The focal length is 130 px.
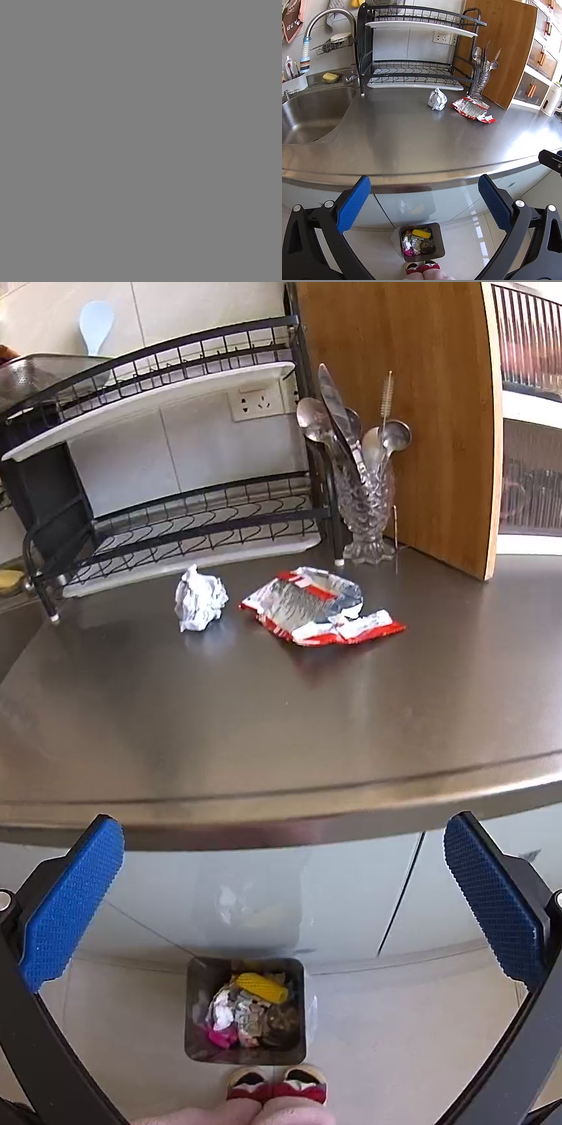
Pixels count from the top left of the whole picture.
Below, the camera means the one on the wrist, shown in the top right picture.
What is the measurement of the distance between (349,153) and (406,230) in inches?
23.94

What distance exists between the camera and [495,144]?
0.30m

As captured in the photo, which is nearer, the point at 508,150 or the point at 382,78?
the point at 508,150

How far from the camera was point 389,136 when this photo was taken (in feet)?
0.93

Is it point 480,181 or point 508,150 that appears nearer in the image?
point 480,181

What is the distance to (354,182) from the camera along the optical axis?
7.82 inches

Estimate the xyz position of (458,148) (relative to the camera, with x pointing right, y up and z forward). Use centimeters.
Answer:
(8.0, -1.9, 28.2)

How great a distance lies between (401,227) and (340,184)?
0.53 metres

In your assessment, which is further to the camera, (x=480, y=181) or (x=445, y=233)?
(x=445, y=233)

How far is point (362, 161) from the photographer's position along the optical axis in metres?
0.23

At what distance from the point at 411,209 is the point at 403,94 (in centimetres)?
38.5

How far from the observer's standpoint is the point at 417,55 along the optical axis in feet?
1.84

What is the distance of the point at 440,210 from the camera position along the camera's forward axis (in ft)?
1.57

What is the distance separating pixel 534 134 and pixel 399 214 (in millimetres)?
610

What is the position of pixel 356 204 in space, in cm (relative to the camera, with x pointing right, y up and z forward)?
(-4.8, -4.7, 8.0)

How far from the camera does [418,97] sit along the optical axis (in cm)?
43.0

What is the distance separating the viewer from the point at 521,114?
484mm
